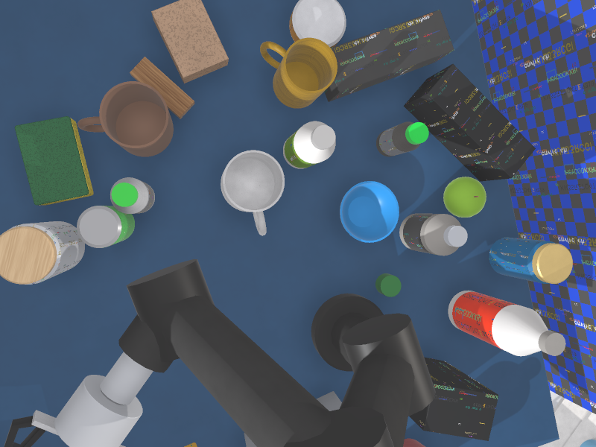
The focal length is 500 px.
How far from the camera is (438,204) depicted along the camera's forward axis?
85.0cm

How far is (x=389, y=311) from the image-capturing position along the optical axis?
83.9cm

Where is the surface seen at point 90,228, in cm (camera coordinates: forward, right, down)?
(62.2, -25.6, 0.6)

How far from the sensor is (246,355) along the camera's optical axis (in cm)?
51.2

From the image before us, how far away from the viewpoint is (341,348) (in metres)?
0.729

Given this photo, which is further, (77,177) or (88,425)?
(77,177)

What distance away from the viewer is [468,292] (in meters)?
0.846

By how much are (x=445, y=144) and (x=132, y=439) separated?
26.81 inches

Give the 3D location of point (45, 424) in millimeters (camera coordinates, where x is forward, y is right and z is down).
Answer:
(589, -295, 234)

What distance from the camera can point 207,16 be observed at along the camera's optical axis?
736mm

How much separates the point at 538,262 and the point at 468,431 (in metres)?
0.263

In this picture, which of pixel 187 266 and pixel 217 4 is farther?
pixel 217 4

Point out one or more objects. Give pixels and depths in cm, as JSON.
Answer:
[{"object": "mug", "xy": [252, 184], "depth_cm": 78.7}, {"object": "box", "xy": [389, 54], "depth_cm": 75.6}, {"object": "bottle", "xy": [401, 138], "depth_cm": 73.5}]

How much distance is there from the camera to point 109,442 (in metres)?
0.593

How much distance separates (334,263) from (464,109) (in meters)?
0.310

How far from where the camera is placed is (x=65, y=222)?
0.733 m

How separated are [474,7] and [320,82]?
474 mm

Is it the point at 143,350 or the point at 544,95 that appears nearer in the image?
the point at 143,350
